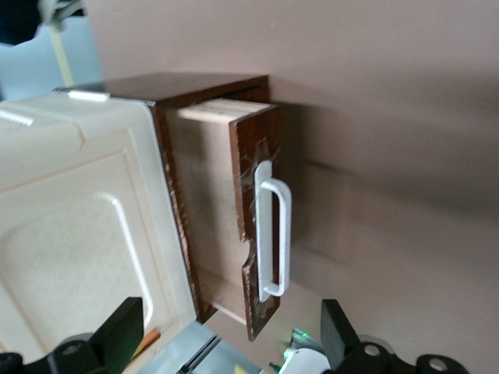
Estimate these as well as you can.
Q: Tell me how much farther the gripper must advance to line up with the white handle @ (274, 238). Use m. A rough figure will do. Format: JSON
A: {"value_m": 0.22}
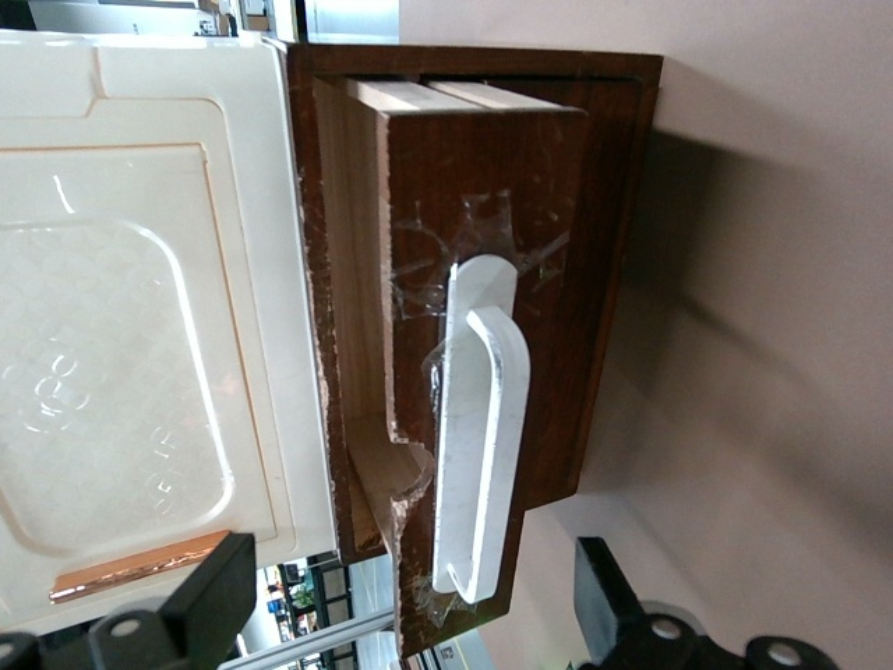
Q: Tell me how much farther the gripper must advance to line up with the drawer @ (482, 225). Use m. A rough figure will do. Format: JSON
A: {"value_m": 0.06}
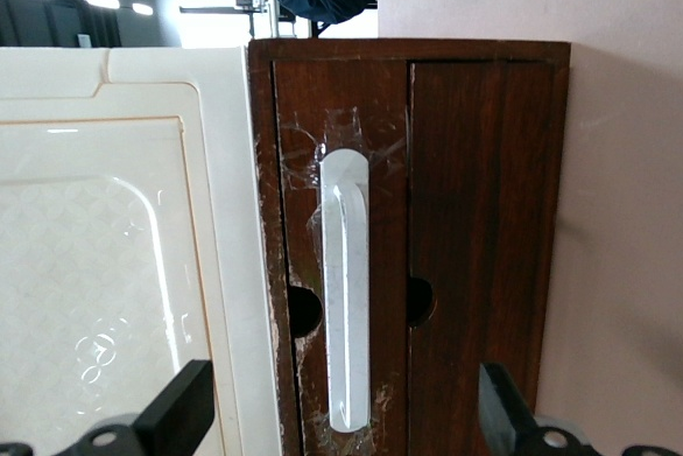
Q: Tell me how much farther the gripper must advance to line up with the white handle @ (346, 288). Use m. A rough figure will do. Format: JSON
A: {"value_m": 0.10}
